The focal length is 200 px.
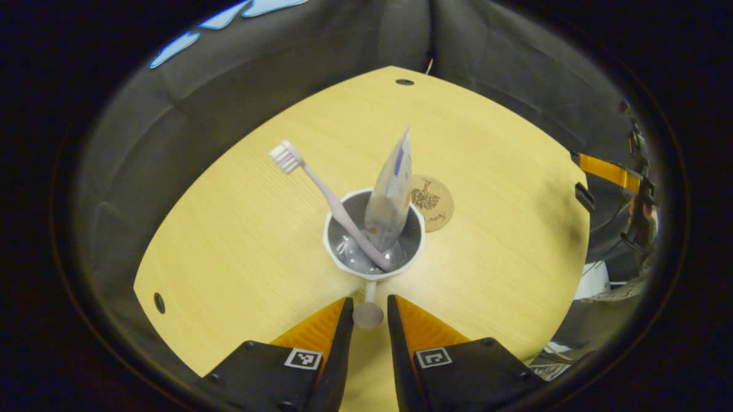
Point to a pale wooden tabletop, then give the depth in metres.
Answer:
[246, 235], 0.282 metres

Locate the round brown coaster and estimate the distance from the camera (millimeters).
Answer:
[434, 204], 277 millimeters

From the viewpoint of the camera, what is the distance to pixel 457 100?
0.424 metres

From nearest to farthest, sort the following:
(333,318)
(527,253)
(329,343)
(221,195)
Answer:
1. (329,343)
2. (333,318)
3. (527,253)
4. (221,195)

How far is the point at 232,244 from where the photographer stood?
0.274m

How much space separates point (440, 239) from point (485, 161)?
0.682 feet

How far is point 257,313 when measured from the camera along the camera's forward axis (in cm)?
22.0

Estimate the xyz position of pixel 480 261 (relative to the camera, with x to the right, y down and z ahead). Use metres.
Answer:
(0.163, 0.089, 0.236)

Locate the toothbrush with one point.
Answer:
(321, 185)

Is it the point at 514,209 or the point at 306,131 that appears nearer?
the point at 514,209

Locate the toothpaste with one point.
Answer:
(391,191)

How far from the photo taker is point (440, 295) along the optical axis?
21.8cm

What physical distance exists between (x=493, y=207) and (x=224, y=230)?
0.470 meters

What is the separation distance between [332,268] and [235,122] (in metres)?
0.448

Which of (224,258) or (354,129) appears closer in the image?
(224,258)

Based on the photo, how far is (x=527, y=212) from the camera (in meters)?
0.266

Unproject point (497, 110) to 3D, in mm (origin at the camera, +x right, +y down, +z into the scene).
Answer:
(386, -325, 416)

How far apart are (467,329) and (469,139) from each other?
1.285ft

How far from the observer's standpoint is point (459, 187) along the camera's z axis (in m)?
0.294

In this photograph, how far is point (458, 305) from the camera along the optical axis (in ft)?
0.682

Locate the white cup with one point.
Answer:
(373, 235)

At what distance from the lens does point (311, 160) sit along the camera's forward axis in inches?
13.33
